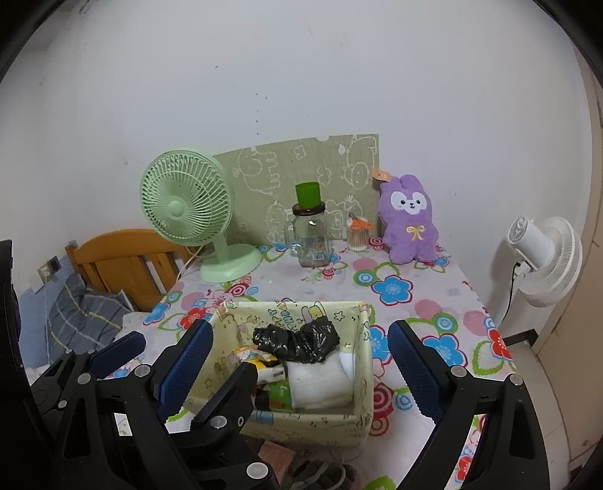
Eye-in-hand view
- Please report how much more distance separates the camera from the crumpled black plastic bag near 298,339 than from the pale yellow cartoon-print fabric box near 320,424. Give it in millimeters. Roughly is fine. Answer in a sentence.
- The difference in camera distance, the crumpled black plastic bag near 298,339 minus the pale yellow cartoon-print fabric box near 320,424, is 116 millimeters.
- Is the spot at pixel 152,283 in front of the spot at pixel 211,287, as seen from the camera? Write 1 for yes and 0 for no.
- 0
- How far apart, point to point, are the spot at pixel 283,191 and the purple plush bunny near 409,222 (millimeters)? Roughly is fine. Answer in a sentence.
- The purple plush bunny near 409,222 lies at a distance from the spot at pixel 283,191 of about 331 millimeters.
